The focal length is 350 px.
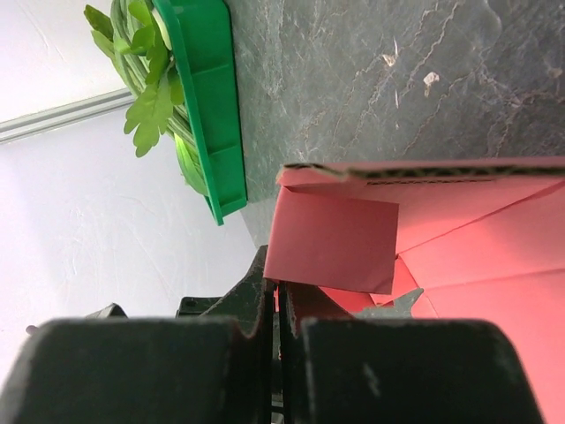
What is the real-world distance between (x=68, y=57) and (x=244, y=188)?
0.374 m

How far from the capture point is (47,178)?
0.700m

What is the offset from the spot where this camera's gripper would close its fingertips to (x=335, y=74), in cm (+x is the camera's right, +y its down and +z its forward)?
(3.4, -9.8, 4.9)

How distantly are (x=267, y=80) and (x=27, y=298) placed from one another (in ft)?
2.201

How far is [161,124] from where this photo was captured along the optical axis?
11.50 inches

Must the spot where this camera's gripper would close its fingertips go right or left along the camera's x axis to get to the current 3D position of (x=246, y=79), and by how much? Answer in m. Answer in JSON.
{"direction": "left", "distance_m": 0.032}

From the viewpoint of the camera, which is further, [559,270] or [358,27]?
[358,27]

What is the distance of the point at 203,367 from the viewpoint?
3.1cm

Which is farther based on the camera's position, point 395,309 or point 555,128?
point 395,309

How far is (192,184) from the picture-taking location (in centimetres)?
54.0

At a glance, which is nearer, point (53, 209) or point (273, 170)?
point (273, 170)

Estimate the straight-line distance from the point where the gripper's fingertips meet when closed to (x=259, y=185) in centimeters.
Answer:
32.6

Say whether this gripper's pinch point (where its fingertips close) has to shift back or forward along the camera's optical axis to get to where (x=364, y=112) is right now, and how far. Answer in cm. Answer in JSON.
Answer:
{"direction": "forward", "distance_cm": 3.7}

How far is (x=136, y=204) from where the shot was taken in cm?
73.4

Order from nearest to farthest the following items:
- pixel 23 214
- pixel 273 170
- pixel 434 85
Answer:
pixel 434 85, pixel 273 170, pixel 23 214

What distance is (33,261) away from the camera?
0.678 m

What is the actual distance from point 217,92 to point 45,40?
0.351 metres

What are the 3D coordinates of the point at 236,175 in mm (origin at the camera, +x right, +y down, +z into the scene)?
(-66, -55, 509)

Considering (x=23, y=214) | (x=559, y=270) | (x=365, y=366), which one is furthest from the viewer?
(x=23, y=214)

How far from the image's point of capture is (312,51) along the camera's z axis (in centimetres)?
21.1

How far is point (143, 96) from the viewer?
310 mm

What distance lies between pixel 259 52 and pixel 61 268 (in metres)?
0.631

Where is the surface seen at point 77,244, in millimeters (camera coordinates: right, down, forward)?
(-417, 65, 700)

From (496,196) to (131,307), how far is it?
0.728m

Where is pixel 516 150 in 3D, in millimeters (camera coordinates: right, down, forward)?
(80, -21, 116)

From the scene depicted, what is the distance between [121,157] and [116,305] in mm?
567

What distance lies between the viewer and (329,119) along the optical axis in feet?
0.737
